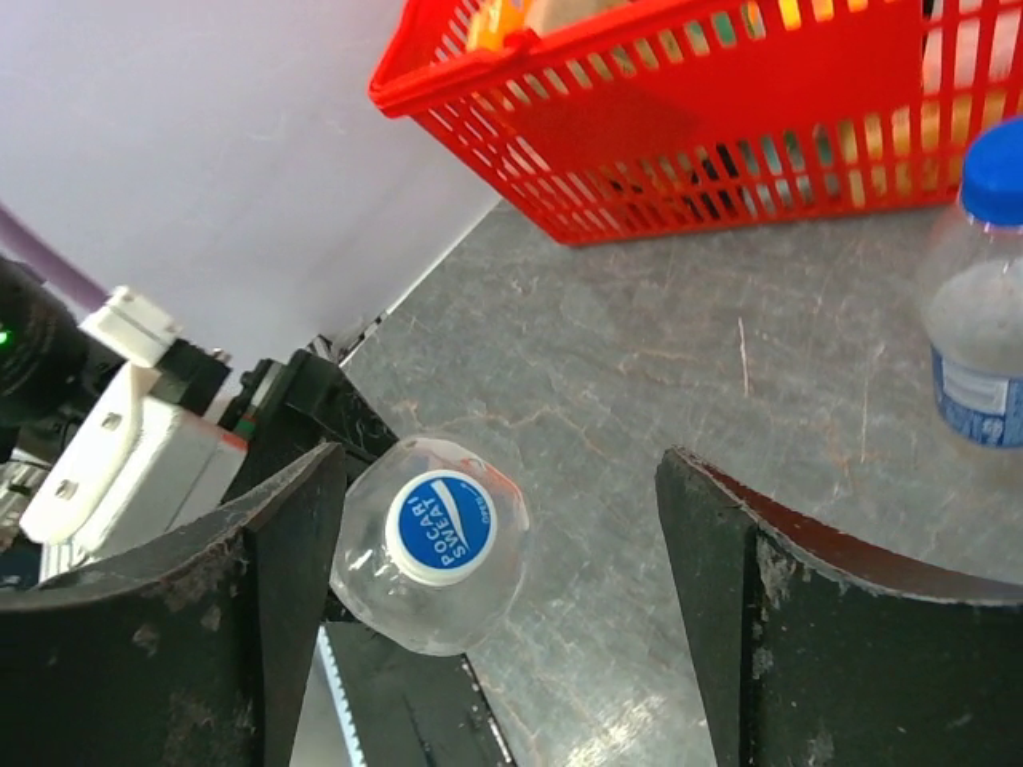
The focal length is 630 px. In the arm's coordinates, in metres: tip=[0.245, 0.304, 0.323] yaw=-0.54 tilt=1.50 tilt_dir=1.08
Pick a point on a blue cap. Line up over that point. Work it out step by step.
Blue cap: at (993, 168)
Where the gripper would land: (786, 661)
Gap right in the picture ≈ 0.134 m
Gap up in the picture ≈ 0.089 m
Picture right, in the arm's axes = (cos(yaw), sin(yaw)) = (cos(-0.54), sin(-0.54)) = (0.858, -0.514)
Picture up, in the arm's axes = (-sin(yaw), cos(yaw)) = (0.514, 0.858)
Move = gap right × picture right + gap up × picture up = 0.134 × (0.858, -0.514) + 0.089 × (0.514, 0.858) = (0.161, 0.007) m
Target = tip + move = (0.245, 0.304) + (0.161, 0.007) = (0.406, 0.311) m
Distance to move = √(0.161² + 0.007²) = 0.161 m
Lined up before the move (within 0.02 m)? 0.161 ≥ 0.02, so no
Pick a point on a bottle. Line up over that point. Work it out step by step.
Bottle: at (427, 568)
Where the gripper would land: (786, 661)
Gap right in the picture ≈ -0.032 m
Gap up in the picture ≈ -0.017 m (as if seen from straight overhead; perspective puts the point's pixel above the landing spot)
Picture right, in the arm's axes = (cos(yaw), sin(yaw)) = (cos(-0.54), sin(-0.54)) = (0.858, -0.514)
Picture up, in the arm's axes = (-sin(yaw), cos(yaw)) = (0.514, 0.858)
Move = gap right × picture right + gap up × picture up = -0.032 × (0.858, -0.514) + (-0.017) × (0.514, 0.858) = (-0.036, 0.002) m
Target = tip + move = (0.245, 0.304) + (-0.036, 0.002) = (0.209, 0.306) m
Distance to move = √((-0.036)² + 0.002²) = 0.036 m
Lined up before the move (within 0.02 m)? 0.036 ≥ 0.02, so no
